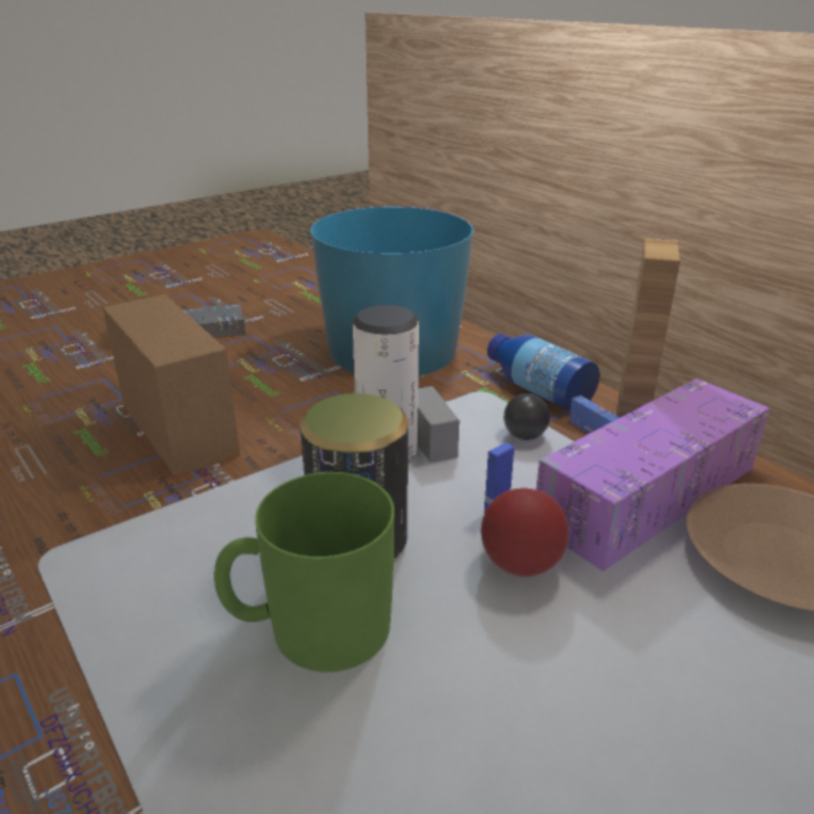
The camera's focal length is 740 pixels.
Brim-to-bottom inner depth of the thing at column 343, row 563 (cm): 9.1
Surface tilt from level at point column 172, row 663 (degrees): 0
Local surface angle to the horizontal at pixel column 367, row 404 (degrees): 0
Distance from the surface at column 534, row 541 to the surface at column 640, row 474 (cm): 10.0
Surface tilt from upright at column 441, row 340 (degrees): 6
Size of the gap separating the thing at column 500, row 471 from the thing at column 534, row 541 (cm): 2.4
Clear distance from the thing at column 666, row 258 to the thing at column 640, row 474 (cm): 1.7
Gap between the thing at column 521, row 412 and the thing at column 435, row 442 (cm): 5.1
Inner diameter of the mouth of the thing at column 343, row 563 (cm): 7.9
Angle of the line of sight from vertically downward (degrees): 60
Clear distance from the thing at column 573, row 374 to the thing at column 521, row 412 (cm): 3.2
